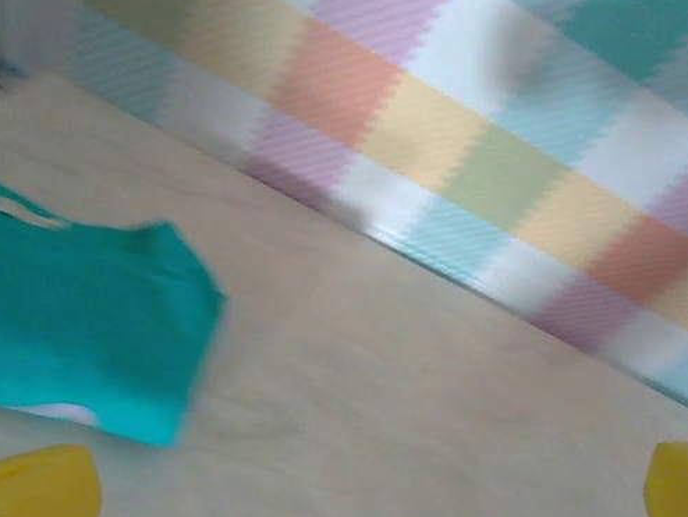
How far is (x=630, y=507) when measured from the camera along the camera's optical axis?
1.523ft

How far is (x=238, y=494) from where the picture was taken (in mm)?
325

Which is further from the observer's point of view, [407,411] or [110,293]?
[407,411]

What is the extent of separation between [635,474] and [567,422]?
0.080 meters

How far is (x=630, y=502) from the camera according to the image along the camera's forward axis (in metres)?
0.468

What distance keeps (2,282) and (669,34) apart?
48.0cm

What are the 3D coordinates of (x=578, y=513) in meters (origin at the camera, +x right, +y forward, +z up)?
(0.192, 0.433, -0.208)

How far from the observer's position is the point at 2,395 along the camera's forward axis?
272mm

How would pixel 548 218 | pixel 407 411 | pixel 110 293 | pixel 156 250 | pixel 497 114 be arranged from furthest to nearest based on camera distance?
pixel 548 218 > pixel 497 114 > pixel 407 411 > pixel 156 250 > pixel 110 293

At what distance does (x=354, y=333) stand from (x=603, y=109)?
280 millimetres

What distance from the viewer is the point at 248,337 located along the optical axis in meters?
0.406

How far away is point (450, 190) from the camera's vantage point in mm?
515

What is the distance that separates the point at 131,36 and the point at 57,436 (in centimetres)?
33.5

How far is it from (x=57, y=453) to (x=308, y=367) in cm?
33.1

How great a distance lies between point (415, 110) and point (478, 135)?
6.0cm

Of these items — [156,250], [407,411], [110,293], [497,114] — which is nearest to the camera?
[110,293]

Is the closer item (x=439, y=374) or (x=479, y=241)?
(x=439, y=374)

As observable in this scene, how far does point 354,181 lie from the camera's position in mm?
526

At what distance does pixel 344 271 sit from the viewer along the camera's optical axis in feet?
1.660

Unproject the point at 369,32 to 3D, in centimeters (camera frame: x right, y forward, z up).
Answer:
(2.1, 44.0, 18.1)

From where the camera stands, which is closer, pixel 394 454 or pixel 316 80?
pixel 394 454

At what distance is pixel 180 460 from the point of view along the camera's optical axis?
32.3 cm

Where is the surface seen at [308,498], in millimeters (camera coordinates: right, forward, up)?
(-22, 343, -151)
